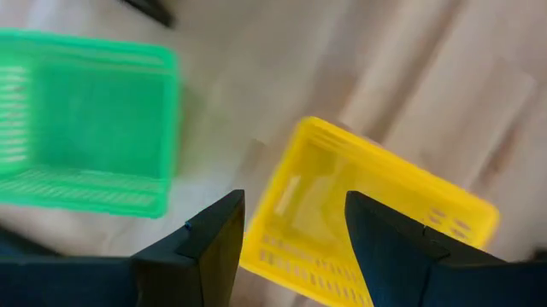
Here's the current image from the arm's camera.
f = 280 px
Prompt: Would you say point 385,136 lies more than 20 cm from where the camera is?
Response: Yes

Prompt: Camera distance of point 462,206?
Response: ~20.6 cm

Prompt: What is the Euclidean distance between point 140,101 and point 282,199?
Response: ~14.7 cm

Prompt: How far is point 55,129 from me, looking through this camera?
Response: ~23.3 cm

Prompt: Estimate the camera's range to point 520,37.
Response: ~23.0 cm

